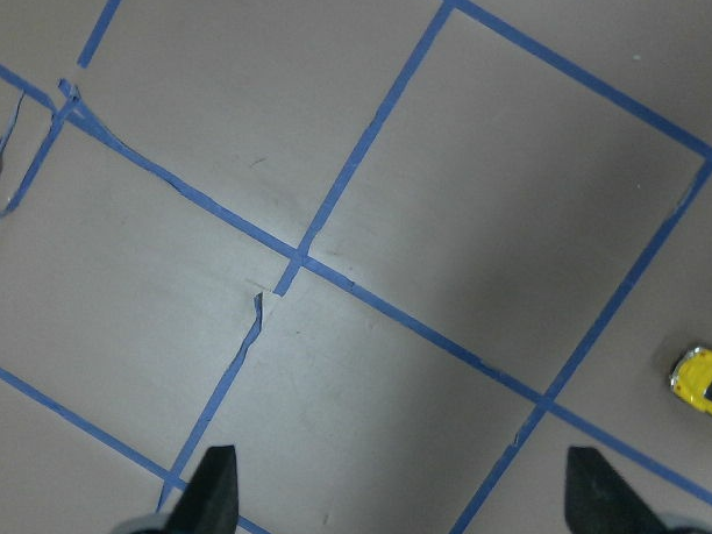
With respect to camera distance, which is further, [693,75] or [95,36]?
[95,36]

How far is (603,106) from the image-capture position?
1.387ft

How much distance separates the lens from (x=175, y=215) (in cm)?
46.5

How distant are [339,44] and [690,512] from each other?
0.49m

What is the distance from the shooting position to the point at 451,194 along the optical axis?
0.44m

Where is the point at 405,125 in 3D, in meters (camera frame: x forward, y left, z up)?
(0.438, -0.040, 0.115)

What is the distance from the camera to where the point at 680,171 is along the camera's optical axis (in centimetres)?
42.4

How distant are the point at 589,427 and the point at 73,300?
1.515ft

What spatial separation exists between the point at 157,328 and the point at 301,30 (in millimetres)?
282

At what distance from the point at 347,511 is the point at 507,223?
289 millimetres

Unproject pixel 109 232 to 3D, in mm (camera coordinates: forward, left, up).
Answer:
(472, 215, 31)

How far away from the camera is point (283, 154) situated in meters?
0.45

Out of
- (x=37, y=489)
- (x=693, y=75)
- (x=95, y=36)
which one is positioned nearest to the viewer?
(x=693, y=75)

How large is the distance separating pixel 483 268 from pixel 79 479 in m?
0.42

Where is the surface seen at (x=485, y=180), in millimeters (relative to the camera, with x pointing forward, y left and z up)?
(438, -105, 70)

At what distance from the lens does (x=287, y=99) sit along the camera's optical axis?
0.44 metres

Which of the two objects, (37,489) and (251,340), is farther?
(37,489)

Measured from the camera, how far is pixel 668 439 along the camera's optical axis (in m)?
0.45

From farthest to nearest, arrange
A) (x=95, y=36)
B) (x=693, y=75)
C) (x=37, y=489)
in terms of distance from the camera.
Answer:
(x=37, y=489) → (x=95, y=36) → (x=693, y=75)

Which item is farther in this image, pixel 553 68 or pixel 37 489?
pixel 37 489

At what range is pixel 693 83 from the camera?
415 mm

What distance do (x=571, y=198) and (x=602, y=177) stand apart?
0.03 meters

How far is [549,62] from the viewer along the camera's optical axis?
42.2 cm
